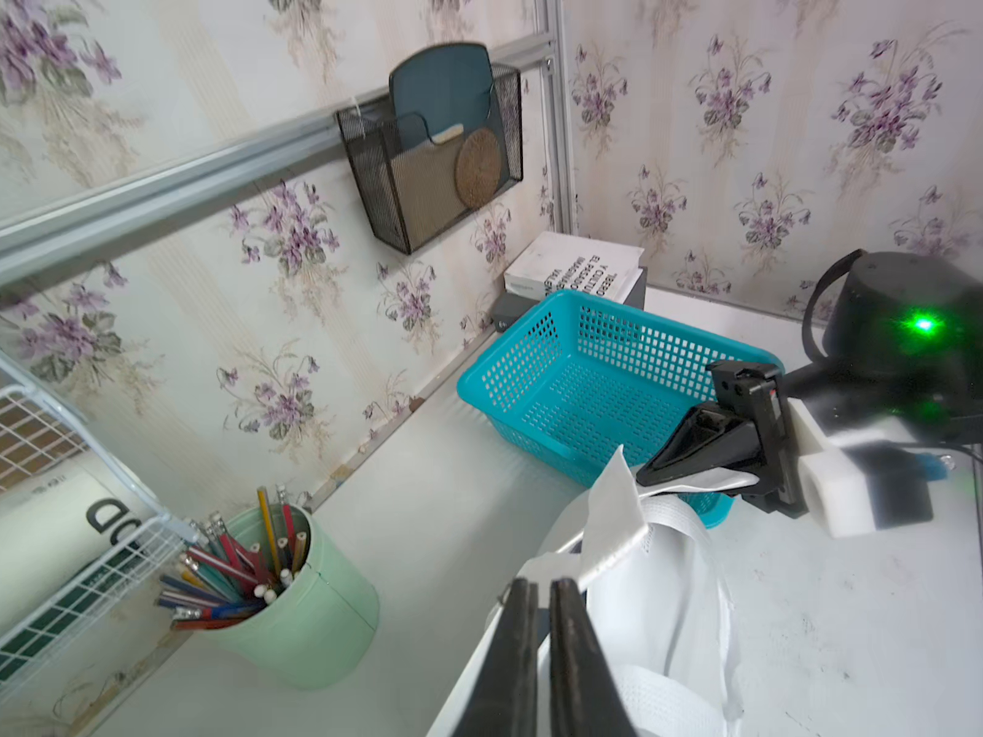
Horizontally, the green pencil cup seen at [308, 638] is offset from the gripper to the left.
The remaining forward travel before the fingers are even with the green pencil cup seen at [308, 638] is 156mm.
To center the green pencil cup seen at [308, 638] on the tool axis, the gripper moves 203mm left and 271mm down.
